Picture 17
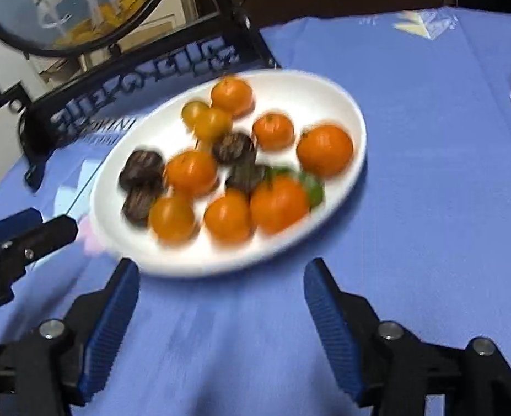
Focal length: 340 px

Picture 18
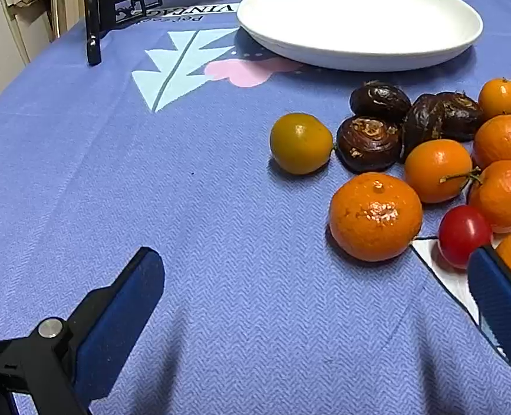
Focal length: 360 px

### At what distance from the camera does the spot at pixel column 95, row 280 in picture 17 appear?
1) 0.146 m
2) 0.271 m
2

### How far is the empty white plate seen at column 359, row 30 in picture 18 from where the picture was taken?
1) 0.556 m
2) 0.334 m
2

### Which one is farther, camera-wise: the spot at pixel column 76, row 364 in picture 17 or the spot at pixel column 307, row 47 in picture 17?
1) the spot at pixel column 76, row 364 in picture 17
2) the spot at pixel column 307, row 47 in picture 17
2

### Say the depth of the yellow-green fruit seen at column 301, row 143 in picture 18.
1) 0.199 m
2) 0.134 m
1

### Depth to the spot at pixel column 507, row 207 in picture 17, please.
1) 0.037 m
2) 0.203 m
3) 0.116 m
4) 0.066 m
2

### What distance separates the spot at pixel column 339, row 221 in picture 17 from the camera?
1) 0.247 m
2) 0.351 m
1

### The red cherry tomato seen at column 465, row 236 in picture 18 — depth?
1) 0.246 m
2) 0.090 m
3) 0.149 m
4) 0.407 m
3

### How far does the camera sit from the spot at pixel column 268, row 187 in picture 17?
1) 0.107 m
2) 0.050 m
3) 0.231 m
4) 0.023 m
3

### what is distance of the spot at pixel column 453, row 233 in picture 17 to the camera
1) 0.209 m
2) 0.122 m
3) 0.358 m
1

